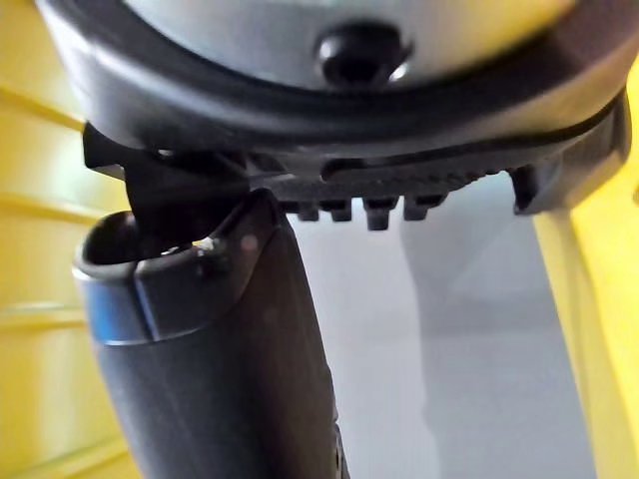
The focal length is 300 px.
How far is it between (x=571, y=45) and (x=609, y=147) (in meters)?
0.043

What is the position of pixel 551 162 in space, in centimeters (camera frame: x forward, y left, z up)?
(12.7, -9.5, 3.4)

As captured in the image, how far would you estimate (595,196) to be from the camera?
11.5 cm

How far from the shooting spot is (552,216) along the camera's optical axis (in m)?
0.142

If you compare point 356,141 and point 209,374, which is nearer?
point 209,374

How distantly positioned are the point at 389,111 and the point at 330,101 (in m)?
0.017

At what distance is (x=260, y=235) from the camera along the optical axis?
7.7 cm

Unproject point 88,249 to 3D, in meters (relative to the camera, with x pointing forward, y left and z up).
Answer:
(0.064, 0.050, -0.001)

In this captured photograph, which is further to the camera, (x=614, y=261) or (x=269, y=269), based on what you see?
(x=614, y=261)

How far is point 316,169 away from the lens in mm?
86

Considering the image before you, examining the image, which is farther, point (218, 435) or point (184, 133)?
point (184, 133)

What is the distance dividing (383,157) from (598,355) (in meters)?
0.125

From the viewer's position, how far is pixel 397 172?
0.347ft

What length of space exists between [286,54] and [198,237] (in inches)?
1.97

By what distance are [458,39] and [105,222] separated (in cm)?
9.5

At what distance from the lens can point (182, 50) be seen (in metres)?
0.076

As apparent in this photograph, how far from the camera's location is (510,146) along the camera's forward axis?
0.097m

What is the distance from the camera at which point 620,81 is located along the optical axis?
0.080m

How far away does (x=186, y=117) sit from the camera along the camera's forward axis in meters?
0.083

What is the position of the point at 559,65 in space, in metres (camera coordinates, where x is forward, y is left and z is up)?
(0.076, -0.059, 0.045)

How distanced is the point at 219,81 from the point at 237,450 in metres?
0.113
